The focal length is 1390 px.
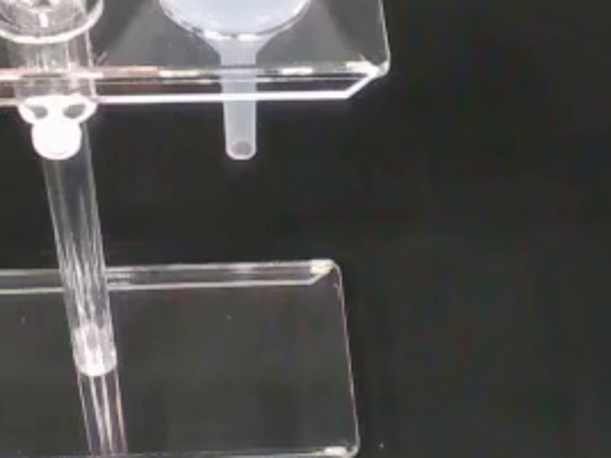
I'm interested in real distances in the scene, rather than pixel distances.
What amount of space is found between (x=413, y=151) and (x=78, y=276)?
19.5 centimetres

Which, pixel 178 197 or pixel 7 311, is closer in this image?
pixel 7 311

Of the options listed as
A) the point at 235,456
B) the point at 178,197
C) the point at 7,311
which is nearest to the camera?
the point at 235,456

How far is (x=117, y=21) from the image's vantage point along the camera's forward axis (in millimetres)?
402

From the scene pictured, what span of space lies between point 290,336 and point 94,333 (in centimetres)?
8.2

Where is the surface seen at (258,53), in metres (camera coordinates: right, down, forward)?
(-0.013, -0.050, 0.393)

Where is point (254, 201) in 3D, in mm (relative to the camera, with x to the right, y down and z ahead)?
(-22, -12, 604)

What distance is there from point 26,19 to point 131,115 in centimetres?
24.0

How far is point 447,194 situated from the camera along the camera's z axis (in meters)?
0.610

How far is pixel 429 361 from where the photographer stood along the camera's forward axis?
1.801ft

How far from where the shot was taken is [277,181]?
2.010 feet

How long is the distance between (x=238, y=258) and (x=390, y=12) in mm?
179

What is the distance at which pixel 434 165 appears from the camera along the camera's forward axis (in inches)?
24.47

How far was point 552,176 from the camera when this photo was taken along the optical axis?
0.619 m

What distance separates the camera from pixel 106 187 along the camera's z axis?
608 millimetres

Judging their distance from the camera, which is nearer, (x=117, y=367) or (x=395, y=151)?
(x=117, y=367)

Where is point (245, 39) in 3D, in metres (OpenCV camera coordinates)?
(-0.017, -0.054, 0.394)

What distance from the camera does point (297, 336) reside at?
555 millimetres

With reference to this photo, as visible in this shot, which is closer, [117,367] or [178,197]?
[117,367]

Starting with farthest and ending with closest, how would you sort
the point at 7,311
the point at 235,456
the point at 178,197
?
1. the point at 178,197
2. the point at 7,311
3. the point at 235,456

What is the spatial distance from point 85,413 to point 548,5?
32.4cm

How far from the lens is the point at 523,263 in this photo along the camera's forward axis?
1.919ft

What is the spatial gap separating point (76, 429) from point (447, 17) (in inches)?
11.58
